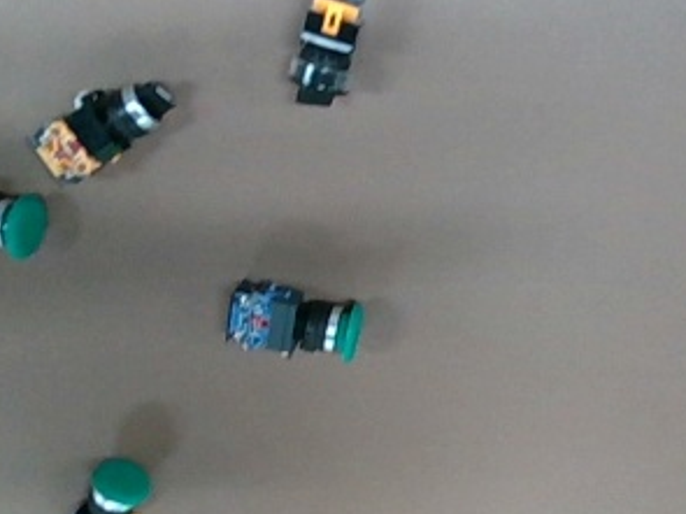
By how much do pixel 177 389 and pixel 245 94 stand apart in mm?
200

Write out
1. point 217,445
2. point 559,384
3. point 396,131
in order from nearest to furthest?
point 396,131
point 559,384
point 217,445

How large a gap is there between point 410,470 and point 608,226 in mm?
215

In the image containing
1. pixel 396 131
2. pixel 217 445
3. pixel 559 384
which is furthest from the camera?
pixel 217 445

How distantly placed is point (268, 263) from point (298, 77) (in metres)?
0.12

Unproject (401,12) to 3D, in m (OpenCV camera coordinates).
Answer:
(0.034, -0.138, 0.516)

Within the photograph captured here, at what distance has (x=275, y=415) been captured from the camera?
61.0 centimetres

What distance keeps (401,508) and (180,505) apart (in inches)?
5.96

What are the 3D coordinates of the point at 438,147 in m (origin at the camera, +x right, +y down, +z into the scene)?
(0.058, -0.065, 0.538)

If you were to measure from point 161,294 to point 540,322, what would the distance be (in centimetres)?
23.9

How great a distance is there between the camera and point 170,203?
1.869 ft

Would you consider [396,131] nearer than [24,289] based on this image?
Yes

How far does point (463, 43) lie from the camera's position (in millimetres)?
517

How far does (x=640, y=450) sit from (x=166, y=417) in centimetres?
31.9

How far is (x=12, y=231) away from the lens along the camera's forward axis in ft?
1.82

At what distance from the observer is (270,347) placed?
0.56 metres

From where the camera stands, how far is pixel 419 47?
1.709 feet

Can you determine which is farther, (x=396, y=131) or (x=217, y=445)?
(x=217, y=445)

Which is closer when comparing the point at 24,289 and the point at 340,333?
the point at 340,333

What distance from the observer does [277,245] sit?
571 millimetres

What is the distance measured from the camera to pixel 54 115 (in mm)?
560

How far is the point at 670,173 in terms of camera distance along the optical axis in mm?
526

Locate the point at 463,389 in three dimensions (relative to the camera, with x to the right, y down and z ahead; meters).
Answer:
(0.080, 0.088, 0.589)
